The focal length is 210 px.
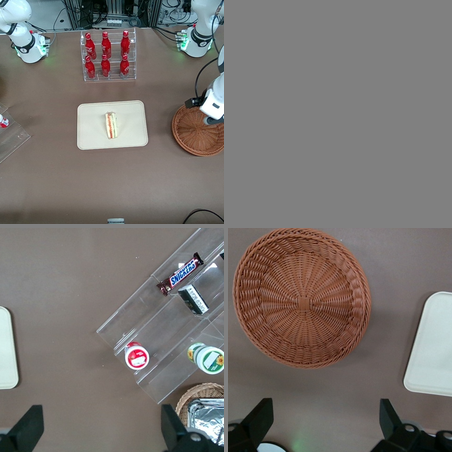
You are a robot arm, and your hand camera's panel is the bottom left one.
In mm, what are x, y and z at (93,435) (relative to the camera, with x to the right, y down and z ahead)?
(-60, 306, 678)

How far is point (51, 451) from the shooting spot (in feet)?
2.27

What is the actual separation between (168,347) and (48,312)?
0.38 m

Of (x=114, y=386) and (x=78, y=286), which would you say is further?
(x=114, y=386)

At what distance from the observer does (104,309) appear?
2.008 feet

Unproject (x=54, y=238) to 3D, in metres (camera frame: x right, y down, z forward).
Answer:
(-0.161, -0.286, 0.582)

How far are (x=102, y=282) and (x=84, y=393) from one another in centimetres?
34.6

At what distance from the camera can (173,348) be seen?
613 millimetres

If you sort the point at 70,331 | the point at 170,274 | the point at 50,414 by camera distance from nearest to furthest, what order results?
the point at 170,274, the point at 70,331, the point at 50,414

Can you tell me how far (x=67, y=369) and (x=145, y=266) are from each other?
1.269 feet

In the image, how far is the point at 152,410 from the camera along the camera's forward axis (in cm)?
66.3

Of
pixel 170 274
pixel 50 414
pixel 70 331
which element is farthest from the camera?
pixel 50 414

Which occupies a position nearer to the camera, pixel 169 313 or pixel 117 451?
pixel 169 313

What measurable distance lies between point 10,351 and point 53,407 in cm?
21.9

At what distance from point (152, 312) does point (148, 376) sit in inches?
7.40

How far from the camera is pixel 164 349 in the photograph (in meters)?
0.62

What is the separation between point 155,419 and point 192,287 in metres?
0.44

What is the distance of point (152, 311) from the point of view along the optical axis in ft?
1.99

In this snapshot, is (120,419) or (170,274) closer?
(170,274)

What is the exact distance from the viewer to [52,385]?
0.66 meters

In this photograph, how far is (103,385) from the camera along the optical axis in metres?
0.65

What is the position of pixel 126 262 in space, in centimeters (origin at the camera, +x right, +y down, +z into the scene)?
(4.0, -22.1, 58.7)

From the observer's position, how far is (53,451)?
2.267 feet
